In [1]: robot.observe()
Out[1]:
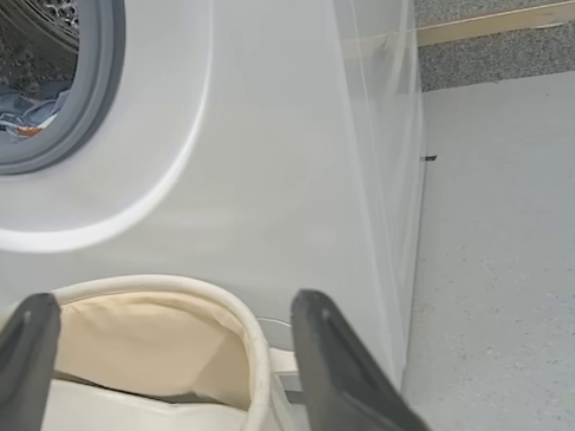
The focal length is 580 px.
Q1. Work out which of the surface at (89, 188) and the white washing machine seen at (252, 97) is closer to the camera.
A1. The white washing machine seen at (252, 97) is closer.

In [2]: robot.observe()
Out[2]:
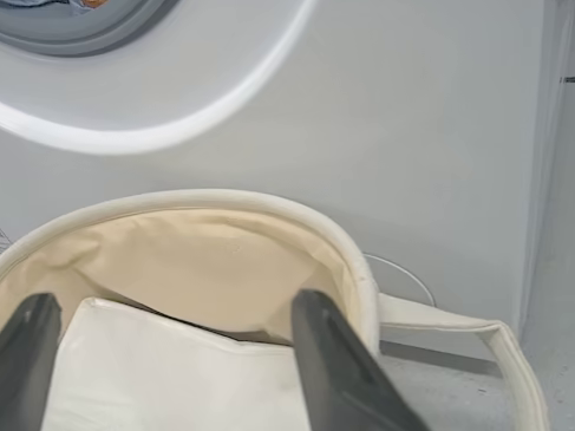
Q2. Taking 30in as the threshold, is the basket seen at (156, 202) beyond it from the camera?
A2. no

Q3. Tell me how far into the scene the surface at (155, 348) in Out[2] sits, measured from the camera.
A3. Close to 18.3in.

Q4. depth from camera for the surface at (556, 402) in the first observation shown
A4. The surface at (556, 402) in the first observation shown sits about 21.9in away.

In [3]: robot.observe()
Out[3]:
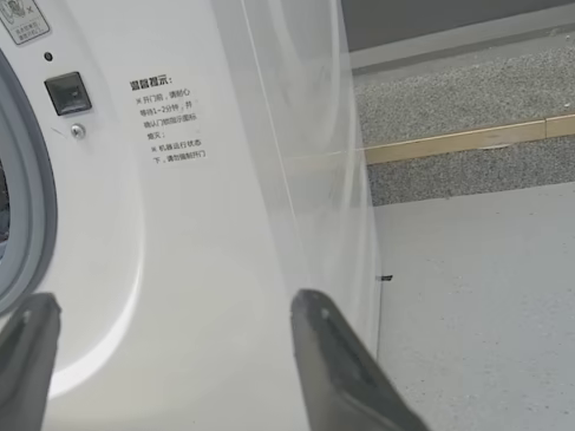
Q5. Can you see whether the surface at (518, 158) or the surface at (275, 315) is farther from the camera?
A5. The surface at (518, 158) is the more distant one.

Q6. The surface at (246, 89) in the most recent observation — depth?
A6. The depth is 11.7in.

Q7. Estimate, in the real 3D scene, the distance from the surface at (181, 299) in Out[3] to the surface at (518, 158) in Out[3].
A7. Just about 30.0in.

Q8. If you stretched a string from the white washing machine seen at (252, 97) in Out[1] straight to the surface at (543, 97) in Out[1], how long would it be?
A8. approx 28.2in

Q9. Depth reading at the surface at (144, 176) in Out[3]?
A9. I'd say 12.2in.

